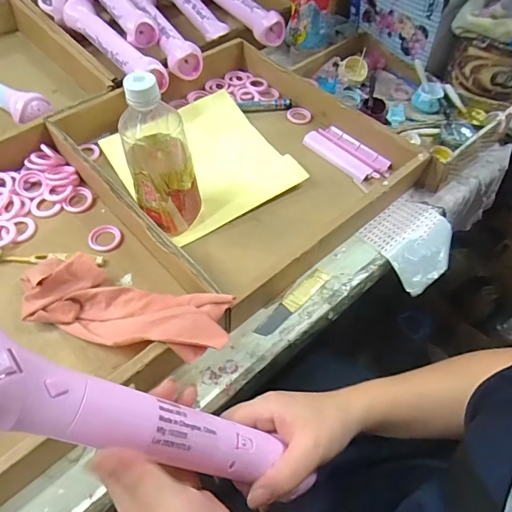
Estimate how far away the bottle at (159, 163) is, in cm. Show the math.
Edge pixels: (135, 71), (178, 235)
Real span ≈ 18.5 cm
Span in pixels = √((178 - 135)² + (235 - 71)²) = 170 px
Focal length ≈ 420 px
Distance from the camera = focal length · real span / span in pixels = 420 · 18.5 / 170 = 45.7 cm
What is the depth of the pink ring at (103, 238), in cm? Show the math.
Edge pixels: (87, 238), (123, 238)
Real span ≈ 4.2 cm
Span in pixels = 123 - 87 = 36 px
Distance from the camera = focal length · real span / span in pixels = 420 · 4.2 / 36 = 49.0 cm
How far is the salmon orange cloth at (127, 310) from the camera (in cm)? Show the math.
Edge pixels: (22, 279), (227, 338)
Real span ≈ 21.3 cm
Span in pixels = √((227 - 22)² + (338 - 279)²) = 213 px
Distance from the camera = focal length · real span / span in pixels = 420 · 21.3 / 213 = 42.0 cm
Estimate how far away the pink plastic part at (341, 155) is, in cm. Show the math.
Edge pixels: (311, 131), (380, 176)
Real span ≈ 12.0 cm
Span in pixels = √((380 - 311)² + (176 - 131)²) = 82 px
Distance from the camera = focal length · real span / span in pixels = 420 · 12.0 / 82 = 61.5 cm
